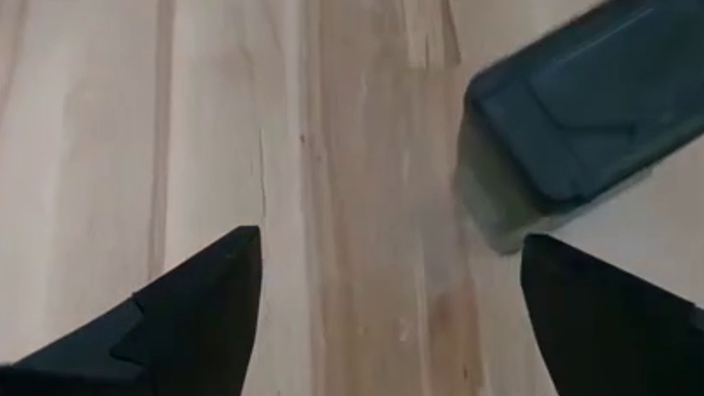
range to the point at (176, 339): 6.4 cm.
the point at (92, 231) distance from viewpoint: 19.9 cm.
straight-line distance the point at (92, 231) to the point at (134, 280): 2.5 cm.
